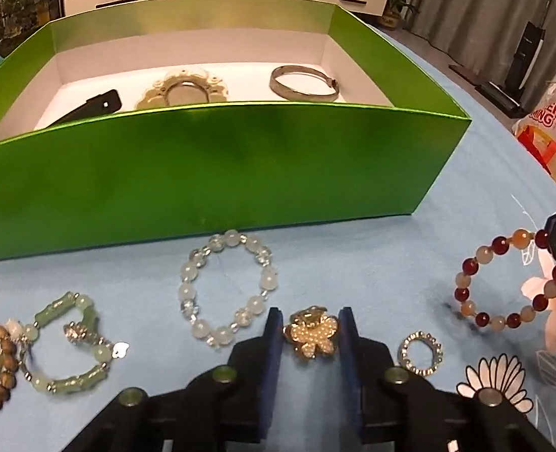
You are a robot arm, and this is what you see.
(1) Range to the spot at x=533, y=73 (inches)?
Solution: about 52.3 in
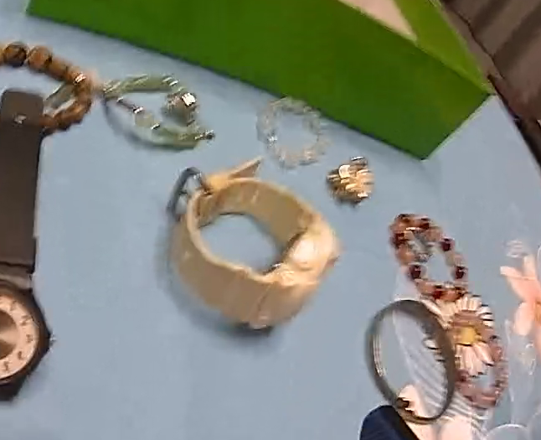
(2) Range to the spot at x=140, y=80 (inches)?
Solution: about 9.4 in
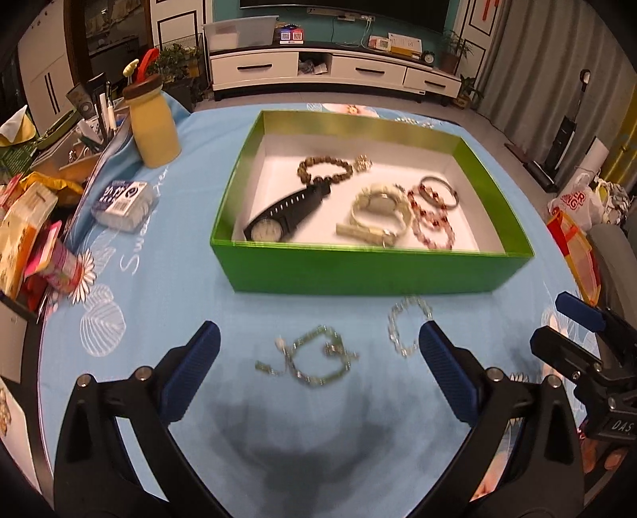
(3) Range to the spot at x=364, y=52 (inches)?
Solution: about 50.7 in
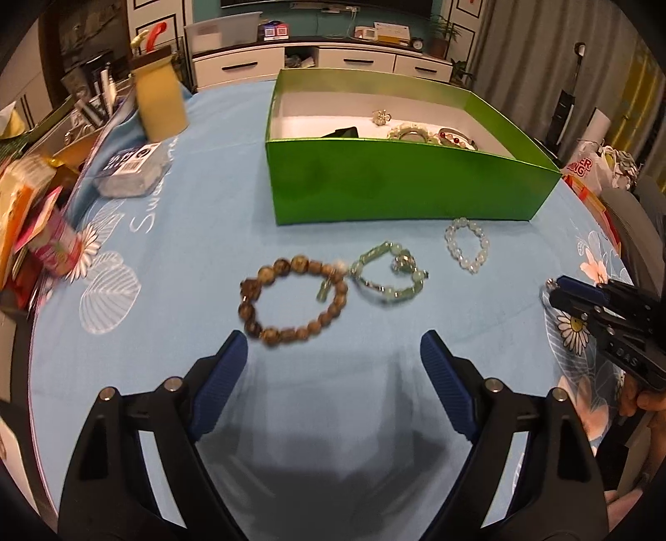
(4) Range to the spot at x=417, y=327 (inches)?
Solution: about 6.0 in
